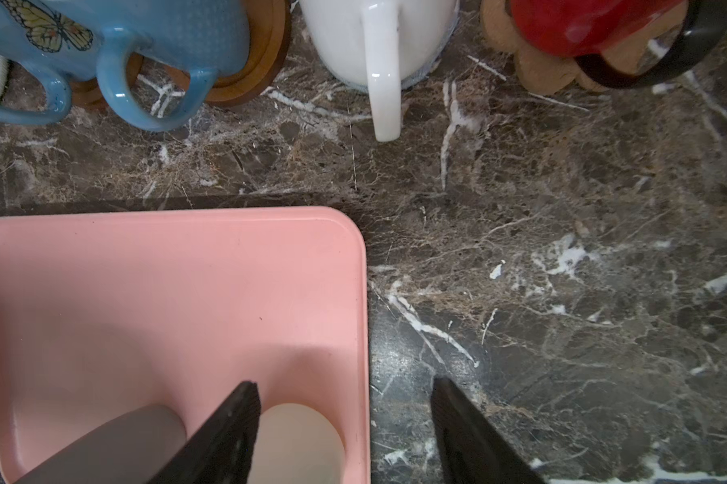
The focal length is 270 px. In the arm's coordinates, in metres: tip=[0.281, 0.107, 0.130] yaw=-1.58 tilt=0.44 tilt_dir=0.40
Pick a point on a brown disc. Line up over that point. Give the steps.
Brown disc: at (237, 88)
Spot straight below the gripper: (371, 297)
Offset right in the picture ≈ -0.100 m
Offset up in the picture ≈ 0.151 m
Picture right, in the arm's axes = (cos(yaw), sin(yaw)) = (cos(-1.58), sin(-1.58)) = (-0.009, -1.000)
Picture up, in the arm's axes = (-sin(yaw), cos(yaw)) = (1.000, -0.009)
Move = offset right × picture right + offset up × picture up = -0.100 × (-0.009, -1.000) + 0.151 × (1.000, -0.009) = (0.152, 0.099) m
New position = tip + move = (0.281, 0.107) + (0.152, 0.099) = (0.433, 0.206) m
Distance to move = √(0.152² + 0.099²) = 0.181 m
Lined up before moving (within 0.02 m)? 0.181 ≥ 0.02, so no
